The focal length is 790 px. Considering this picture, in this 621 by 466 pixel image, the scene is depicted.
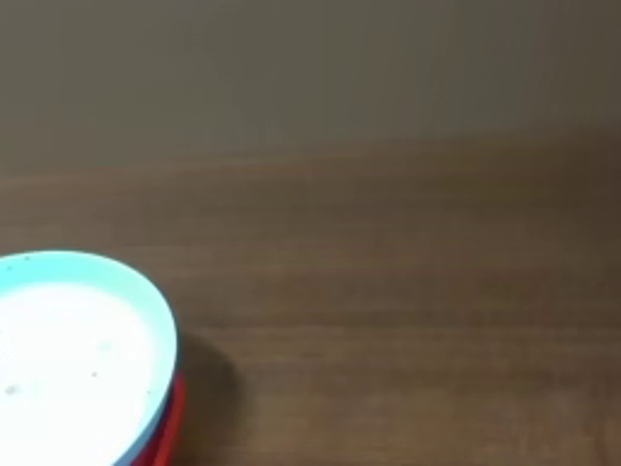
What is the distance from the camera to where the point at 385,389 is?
368 millimetres

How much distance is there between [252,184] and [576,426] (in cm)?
29.6

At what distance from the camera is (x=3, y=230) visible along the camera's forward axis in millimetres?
546

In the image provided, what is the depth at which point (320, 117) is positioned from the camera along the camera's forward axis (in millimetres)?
605

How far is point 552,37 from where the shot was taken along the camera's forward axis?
574 millimetres

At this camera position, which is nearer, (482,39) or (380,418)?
(380,418)

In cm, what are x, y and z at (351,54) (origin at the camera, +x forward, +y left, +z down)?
(58.1, -2.7, -12.8)

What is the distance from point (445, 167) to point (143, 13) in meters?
0.242

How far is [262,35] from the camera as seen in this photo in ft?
1.888

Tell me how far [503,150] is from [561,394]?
254 millimetres

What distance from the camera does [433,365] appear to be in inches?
14.96

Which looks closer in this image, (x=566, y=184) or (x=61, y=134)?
(x=566, y=184)

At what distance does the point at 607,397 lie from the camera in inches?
14.01

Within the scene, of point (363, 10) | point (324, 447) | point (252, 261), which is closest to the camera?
point (324, 447)

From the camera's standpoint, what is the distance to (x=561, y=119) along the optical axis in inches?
23.72

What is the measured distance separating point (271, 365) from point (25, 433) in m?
0.122

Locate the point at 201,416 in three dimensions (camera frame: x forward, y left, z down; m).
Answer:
(0.357, 0.050, 0.085)

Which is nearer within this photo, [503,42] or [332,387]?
[332,387]

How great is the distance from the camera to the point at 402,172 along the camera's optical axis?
563 millimetres

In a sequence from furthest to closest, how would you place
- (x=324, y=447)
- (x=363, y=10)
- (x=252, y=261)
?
1. (x=363, y=10)
2. (x=252, y=261)
3. (x=324, y=447)

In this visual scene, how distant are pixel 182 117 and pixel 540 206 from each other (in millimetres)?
267

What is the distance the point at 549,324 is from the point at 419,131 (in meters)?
0.241

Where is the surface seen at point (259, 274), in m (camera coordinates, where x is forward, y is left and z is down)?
(0.463, 0.031, 0.024)
